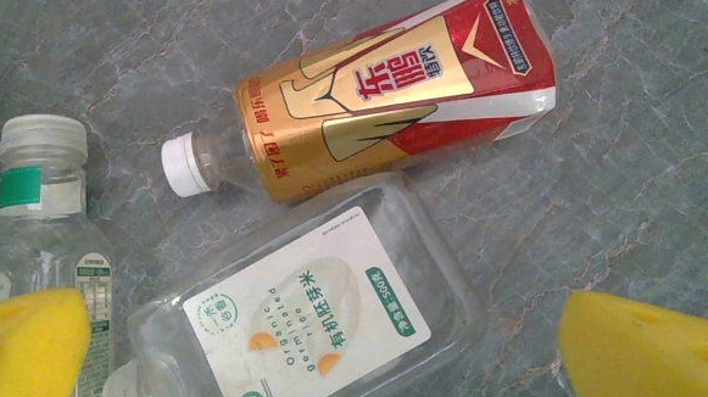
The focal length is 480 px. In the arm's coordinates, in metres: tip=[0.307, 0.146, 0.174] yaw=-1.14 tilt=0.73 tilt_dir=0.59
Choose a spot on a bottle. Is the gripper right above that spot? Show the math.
Bottle: at (40, 244)
Going straight down, the gripper lands at: (360, 286)
Gap right in the image ≈ -0.143 m
Gap up in the image ≈ 0.019 m
Image right, in the arm's axes = (cos(yaw), sin(yaw)) = (cos(-1.14), sin(-1.14)) = (0.418, -0.909)
Image up, in the arm's axes = (-sin(yaw), cos(yaw)) = (0.909, 0.418)
Move = gap right × image right + gap up × image up = -0.143 × (0.418, -0.909) + 0.019 × (0.909, 0.418) = (-0.043, 0.138) m
Target = tip + move = (0.307, 0.146) + (-0.043, 0.138) = (0.264, 0.284) m
Distance to move = √((-0.043)² + 0.138²) = 0.145 m
Lined up (within 0.02 m)? 0.145 ≥ 0.02, so no
